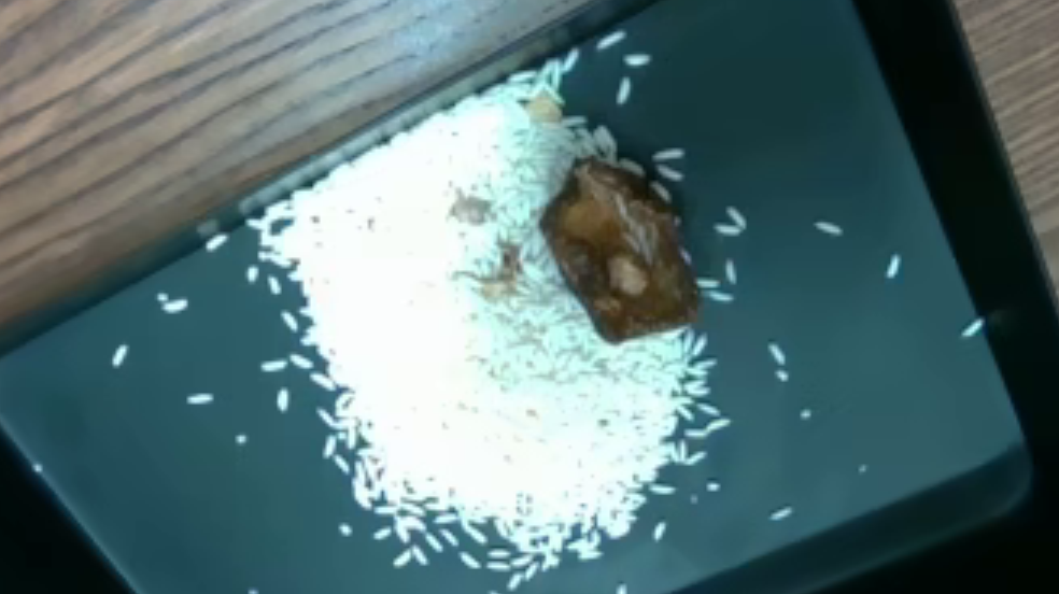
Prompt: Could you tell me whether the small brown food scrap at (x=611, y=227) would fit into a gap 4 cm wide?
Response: yes

